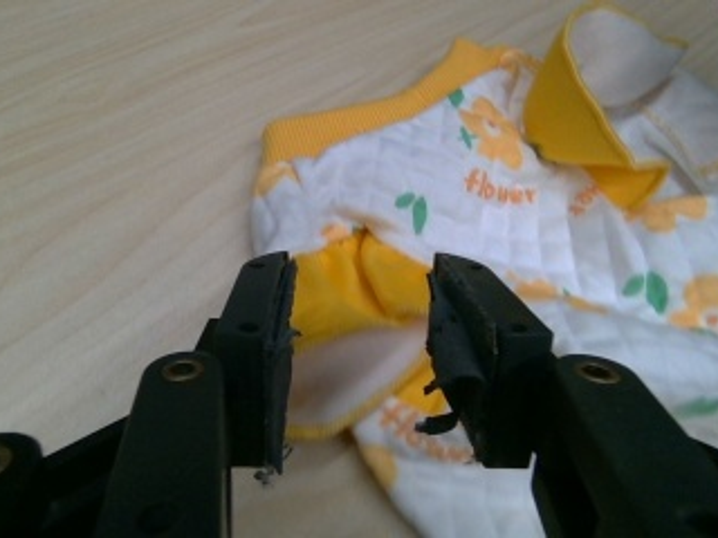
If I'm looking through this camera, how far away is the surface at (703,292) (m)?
0.160 meters
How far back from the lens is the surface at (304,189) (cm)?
15.7 centimeters
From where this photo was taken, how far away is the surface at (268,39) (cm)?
21.9 centimeters
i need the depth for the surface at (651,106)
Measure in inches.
8.5 inches
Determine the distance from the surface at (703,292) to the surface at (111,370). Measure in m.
0.183 meters
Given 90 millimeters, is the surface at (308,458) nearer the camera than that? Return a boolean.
false
